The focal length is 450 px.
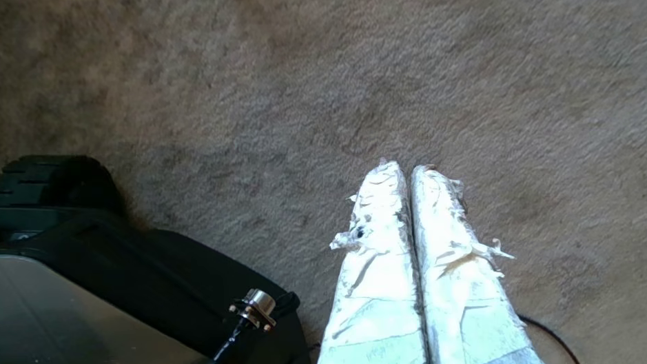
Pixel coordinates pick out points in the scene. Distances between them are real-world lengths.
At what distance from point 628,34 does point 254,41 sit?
1.284 feet

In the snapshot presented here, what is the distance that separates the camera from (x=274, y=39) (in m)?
0.479

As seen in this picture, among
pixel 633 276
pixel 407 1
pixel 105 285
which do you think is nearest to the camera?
pixel 105 285

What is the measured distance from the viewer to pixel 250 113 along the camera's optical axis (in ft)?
1.663

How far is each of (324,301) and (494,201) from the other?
250 millimetres

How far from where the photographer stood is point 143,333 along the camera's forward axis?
31.4 centimetres

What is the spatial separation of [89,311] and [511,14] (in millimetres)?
455

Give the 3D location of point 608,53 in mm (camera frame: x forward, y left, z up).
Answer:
(445, -301, 137)

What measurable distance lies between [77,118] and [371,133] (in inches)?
13.02

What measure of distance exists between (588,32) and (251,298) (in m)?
0.422

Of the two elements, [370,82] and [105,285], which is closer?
[105,285]

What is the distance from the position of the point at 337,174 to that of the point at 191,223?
0.191 meters

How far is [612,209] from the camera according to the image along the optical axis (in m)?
0.498

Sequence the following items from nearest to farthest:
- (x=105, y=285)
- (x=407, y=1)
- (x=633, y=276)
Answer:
(x=105, y=285) → (x=407, y=1) → (x=633, y=276)

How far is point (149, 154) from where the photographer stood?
21.07 inches

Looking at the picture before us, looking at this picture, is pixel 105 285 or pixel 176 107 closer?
pixel 105 285

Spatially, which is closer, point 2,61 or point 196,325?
point 196,325

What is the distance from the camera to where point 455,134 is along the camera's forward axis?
487 mm

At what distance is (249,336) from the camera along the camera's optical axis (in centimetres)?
34.8

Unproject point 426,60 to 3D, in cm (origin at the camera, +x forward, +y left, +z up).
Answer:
(46.8, -11.0, 12.8)

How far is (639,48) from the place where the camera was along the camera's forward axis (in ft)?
1.447

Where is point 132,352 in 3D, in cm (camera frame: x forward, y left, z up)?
(31.9, 13.4, -12.0)

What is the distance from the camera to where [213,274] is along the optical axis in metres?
0.453
